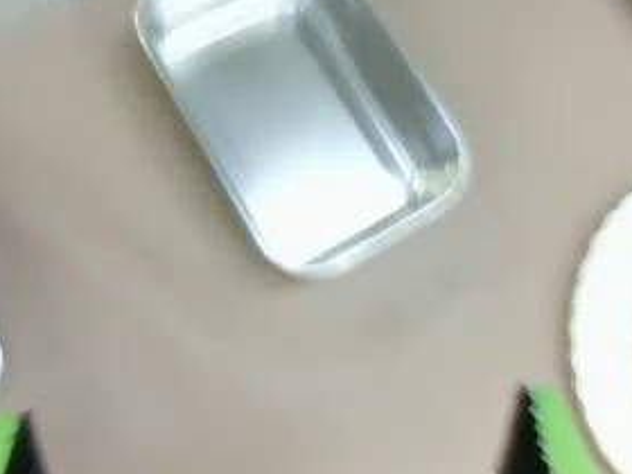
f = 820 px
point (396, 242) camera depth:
48 cm
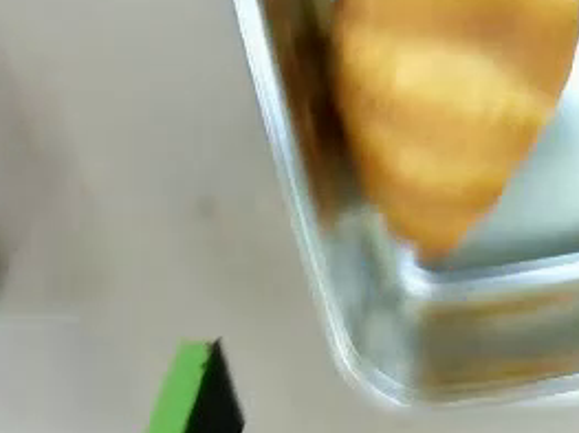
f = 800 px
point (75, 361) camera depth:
33 cm
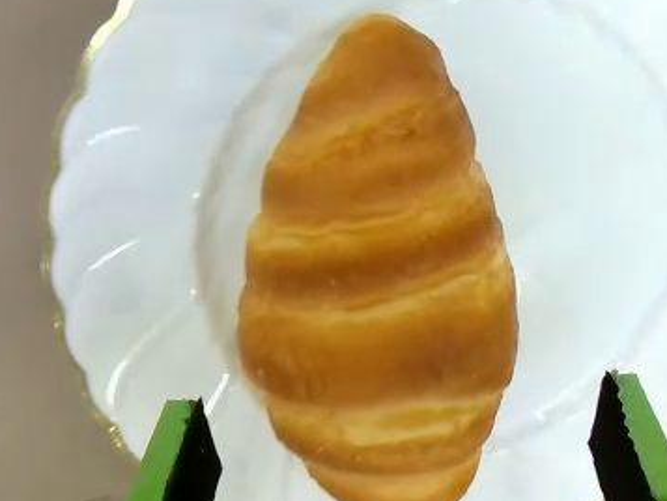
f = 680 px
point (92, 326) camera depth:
17 cm
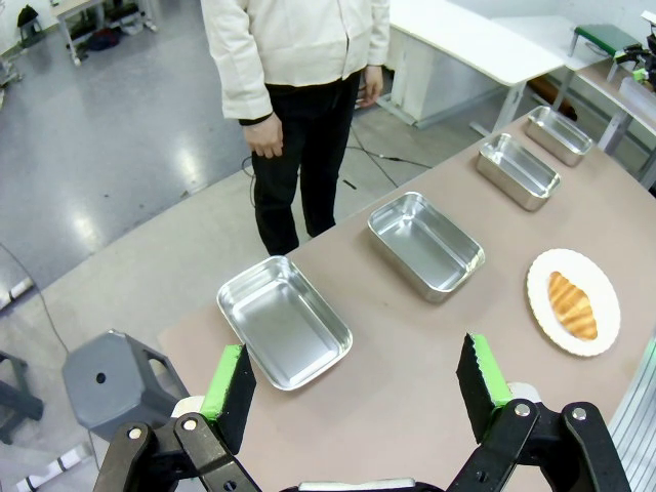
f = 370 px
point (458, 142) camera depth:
222 cm
